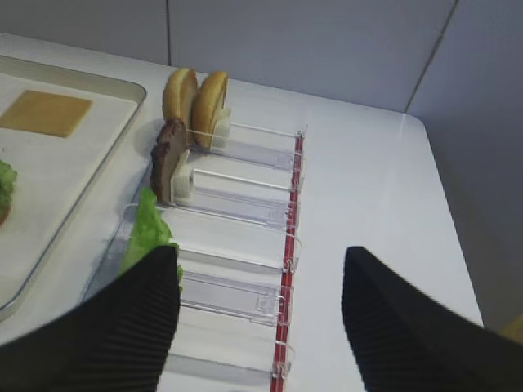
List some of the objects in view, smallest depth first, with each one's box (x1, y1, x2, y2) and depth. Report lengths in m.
- green lettuce leaf: [119, 189, 178, 274], 0.313 m
- brown burger patty: [150, 118, 187, 203], 0.401 m
- green lettuce leaf: [0, 160, 17, 216], 0.419 m
- white tray: [0, 56, 146, 319], 0.460 m
- yellow cheese slice: [0, 91, 92, 137], 0.531 m

